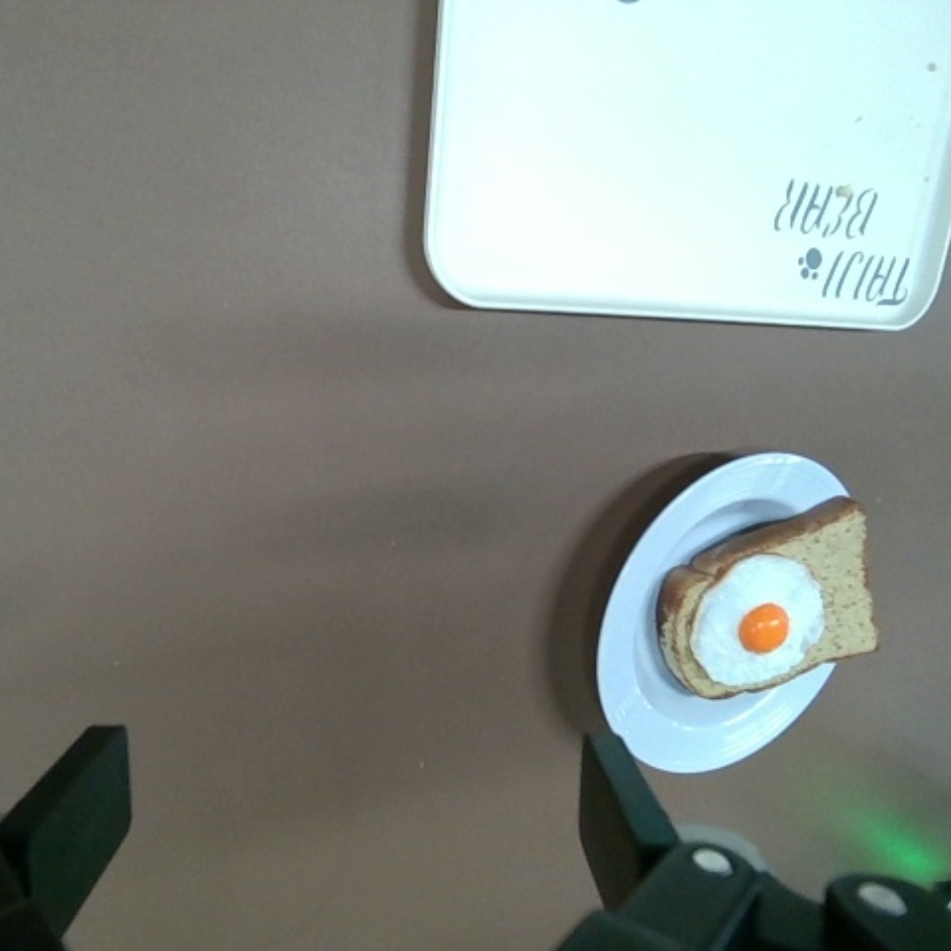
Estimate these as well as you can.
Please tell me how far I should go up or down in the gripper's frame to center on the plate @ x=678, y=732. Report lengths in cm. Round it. down by 13
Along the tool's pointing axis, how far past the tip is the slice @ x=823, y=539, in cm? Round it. 32
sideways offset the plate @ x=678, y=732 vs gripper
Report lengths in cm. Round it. right by 19
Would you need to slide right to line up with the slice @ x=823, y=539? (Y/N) Y.
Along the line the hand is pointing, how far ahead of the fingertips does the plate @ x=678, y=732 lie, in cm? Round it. 33
